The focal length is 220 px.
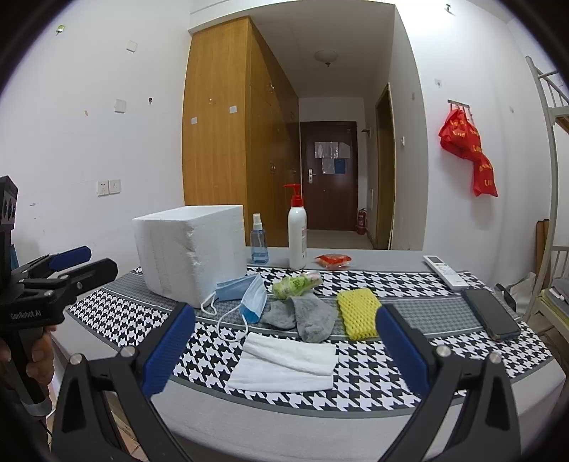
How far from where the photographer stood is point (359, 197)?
3.732 meters

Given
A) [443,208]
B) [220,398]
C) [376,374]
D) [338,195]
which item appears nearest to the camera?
[220,398]

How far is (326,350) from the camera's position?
0.244 m

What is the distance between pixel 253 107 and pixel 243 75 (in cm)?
29.4

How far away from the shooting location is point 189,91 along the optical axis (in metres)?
1.403

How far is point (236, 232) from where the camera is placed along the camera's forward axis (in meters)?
0.437

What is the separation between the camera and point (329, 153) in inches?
143.26

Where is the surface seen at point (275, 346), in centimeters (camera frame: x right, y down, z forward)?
(-1.2, 13.1, 25.2)

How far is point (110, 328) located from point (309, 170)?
389.4cm

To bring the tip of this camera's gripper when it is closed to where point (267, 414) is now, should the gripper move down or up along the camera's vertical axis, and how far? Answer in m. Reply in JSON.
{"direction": "down", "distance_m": 0.133}

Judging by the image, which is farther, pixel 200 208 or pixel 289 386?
pixel 200 208

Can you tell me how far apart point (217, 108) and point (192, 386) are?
1764mm

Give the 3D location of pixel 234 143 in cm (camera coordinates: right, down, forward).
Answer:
(-37.2, -73.0, 146.5)

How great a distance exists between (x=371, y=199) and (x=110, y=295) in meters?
3.399

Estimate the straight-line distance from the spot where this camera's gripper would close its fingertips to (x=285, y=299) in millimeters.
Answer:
252

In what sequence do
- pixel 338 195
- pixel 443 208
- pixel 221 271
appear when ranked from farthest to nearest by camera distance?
pixel 338 195
pixel 443 208
pixel 221 271

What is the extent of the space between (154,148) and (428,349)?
1.713m

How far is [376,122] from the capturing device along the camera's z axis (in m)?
2.423

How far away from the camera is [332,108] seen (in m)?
3.394

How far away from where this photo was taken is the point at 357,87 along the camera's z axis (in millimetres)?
2803

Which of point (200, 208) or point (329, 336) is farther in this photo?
point (200, 208)

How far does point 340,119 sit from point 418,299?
3.926m

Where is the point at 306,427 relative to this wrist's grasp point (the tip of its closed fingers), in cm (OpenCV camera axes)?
(1.9, 13.7, 1.9)

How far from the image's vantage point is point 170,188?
150.0 cm

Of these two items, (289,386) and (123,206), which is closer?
(289,386)

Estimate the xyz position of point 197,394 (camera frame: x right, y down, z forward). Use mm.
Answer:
(-96, 168, 182)

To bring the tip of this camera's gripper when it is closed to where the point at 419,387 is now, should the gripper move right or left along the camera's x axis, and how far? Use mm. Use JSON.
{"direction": "right", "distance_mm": 48}
